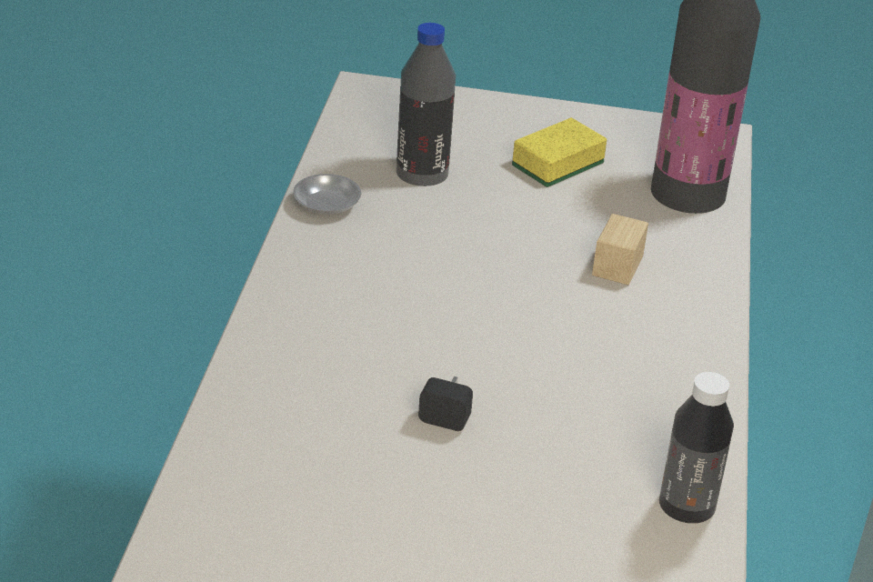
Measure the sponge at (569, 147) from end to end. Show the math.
Actual size ~ 10.6 cm
Endpoints: (518, 168), (600, 135)
Size in the image = sqrt((600 - 518)**2 + (168 - 135)**2) = 88 px
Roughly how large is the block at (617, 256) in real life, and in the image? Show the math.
Actual size ~ 7.2 cm
Endpoints: (612, 280), (627, 217)
Size in the image = sqrt((627 - 612)**2 + (280 - 217)**2) = 65 px
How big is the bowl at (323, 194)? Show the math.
Actual size ~ 7.5 cm
Endpoints: (294, 194), (360, 194)
Size in the image = 360 - 294 = 66 px
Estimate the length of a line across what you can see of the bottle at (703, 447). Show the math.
Actual size ~ 5.1 cm
Endpoints: (669, 441), (728, 453)
Size in the image = sqrt((728 - 669)**2 + (453 - 441)**2) = 60 px
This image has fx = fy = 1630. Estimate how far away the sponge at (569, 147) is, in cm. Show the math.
Depth = focal length * actual size / size in the image = 1630 * 10.6 / 88 = 196.3 cm
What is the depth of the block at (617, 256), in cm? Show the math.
Depth = focal length * actual size / size in the image = 1630 * 7.2 / 65 = 180.6 cm
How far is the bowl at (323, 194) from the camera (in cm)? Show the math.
Depth = focal length * actual size / size in the image = 1630 * 7.5 / 66 = 185.2 cm
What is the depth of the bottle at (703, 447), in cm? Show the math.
Depth = focal length * actual size / size in the image = 1630 * 5.1 / 60 = 138.6 cm
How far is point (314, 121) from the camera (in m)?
3.560
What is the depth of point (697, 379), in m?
1.400
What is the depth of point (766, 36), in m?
4.015
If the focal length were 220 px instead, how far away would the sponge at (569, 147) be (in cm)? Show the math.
Depth = focal length * actual size / size in the image = 220 * 10.6 / 88 = 26.5 cm
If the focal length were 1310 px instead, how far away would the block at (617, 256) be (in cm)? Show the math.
Depth = focal length * actual size / size in the image = 1310 * 7.2 / 65 = 145.1 cm
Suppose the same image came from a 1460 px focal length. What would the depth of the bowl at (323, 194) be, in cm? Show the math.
Depth = focal length * actual size / size in the image = 1460 * 7.5 / 66 = 165.9 cm
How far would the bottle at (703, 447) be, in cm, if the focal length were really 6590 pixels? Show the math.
Depth = focal length * actual size / size in the image = 6590 * 5.1 / 60 = 560.1 cm
